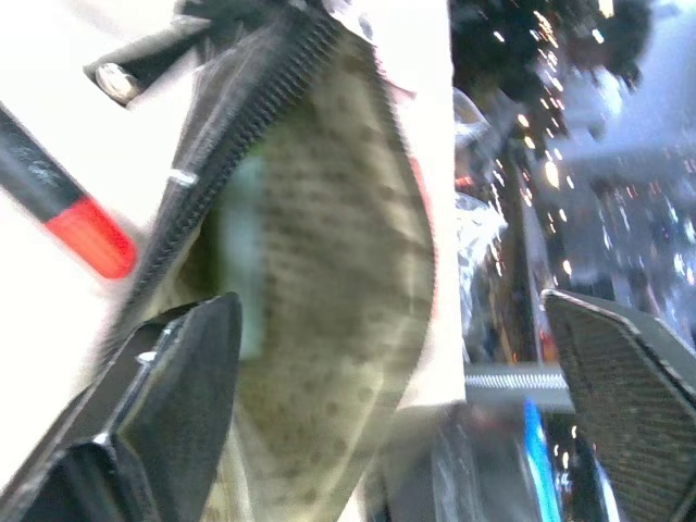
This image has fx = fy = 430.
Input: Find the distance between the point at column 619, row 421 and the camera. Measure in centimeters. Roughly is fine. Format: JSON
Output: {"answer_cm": 7}
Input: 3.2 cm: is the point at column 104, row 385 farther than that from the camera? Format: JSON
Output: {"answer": true}
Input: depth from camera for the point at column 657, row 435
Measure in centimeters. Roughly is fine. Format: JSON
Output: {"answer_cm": 7}
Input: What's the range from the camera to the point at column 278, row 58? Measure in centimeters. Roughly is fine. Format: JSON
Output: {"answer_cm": 9}
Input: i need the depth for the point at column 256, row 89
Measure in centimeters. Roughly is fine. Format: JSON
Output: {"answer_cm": 9}
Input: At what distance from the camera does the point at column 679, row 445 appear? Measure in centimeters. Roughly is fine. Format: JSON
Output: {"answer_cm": 6}
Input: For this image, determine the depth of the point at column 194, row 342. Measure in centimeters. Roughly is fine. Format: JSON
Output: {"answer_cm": 7}
